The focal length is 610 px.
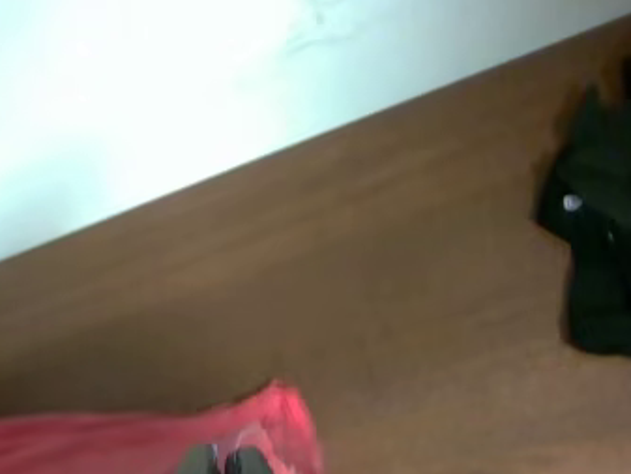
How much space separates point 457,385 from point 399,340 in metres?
0.07

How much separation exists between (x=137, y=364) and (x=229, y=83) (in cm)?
31.9

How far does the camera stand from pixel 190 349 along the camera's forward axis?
629mm

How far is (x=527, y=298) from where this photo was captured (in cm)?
59.4

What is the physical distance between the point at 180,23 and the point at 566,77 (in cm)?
42.7

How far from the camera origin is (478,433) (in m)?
0.54

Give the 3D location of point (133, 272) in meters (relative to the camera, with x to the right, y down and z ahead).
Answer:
(-0.215, 0.042, 0.695)

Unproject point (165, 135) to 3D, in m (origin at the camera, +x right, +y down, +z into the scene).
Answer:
(-0.172, -0.116, 0.681)

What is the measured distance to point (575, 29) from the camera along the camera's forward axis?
745 mm

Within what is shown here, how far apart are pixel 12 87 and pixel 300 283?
355 mm

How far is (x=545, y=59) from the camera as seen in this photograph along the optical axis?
2.432ft

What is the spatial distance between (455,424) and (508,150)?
0.30m

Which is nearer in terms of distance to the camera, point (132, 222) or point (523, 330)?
point (523, 330)

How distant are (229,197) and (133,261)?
138 mm

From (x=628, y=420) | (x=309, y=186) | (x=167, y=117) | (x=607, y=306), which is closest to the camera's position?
(x=628, y=420)

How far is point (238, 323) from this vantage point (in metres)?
0.64

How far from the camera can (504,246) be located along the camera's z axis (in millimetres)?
626

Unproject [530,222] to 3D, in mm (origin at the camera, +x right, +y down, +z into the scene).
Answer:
(207, -14, 636)

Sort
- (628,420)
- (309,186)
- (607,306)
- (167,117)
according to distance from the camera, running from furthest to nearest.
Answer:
(309,186), (167,117), (607,306), (628,420)

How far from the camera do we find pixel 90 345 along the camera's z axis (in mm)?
654

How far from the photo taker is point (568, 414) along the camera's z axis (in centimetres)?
53.4

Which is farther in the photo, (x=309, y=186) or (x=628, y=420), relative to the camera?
(x=309, y=186)

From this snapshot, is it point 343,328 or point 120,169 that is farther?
point 120,169
